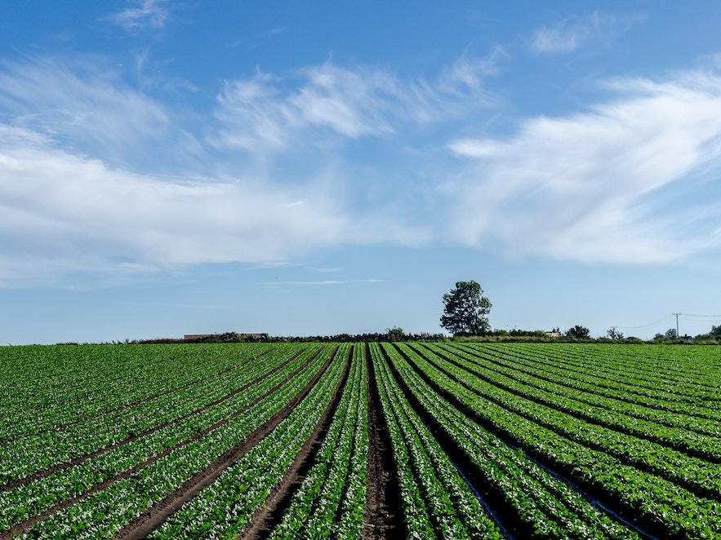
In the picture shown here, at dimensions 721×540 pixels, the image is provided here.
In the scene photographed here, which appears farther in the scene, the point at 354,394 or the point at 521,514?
the point at 354,394

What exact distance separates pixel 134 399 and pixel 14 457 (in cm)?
1499

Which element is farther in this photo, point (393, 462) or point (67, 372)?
point (67, 372)

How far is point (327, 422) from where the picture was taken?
87.8 ft

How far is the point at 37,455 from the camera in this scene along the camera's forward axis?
19.7 metres

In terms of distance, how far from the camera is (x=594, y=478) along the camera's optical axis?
15641 millimetres

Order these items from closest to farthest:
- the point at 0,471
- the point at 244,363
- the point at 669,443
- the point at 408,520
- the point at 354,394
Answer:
the point at 408,520
the point at 0,471
the point at 669,443
the point at 354,394
the point at 244,363

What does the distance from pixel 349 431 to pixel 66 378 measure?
32.7 m

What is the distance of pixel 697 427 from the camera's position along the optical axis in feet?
74.5

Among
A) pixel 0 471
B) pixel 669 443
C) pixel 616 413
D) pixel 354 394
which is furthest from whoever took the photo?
pixel 354 394

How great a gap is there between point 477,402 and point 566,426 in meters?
7.31

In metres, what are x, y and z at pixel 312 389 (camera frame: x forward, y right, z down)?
(37.71, -3.71, 9.22)

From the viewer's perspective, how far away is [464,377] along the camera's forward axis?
42137mm

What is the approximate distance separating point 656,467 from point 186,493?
616 inches

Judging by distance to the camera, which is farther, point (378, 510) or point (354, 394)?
point (354, 394)

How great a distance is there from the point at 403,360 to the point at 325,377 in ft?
54.8

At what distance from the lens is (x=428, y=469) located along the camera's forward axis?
56.7 ft

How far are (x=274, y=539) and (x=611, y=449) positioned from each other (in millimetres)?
13805

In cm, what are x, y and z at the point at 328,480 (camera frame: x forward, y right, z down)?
(1595, -104, 684)

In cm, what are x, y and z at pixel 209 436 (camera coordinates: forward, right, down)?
(2271, -700, 775)

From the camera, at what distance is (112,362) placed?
186 ft

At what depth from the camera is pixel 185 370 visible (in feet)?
169

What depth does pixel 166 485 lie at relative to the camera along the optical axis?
1595 centimetres
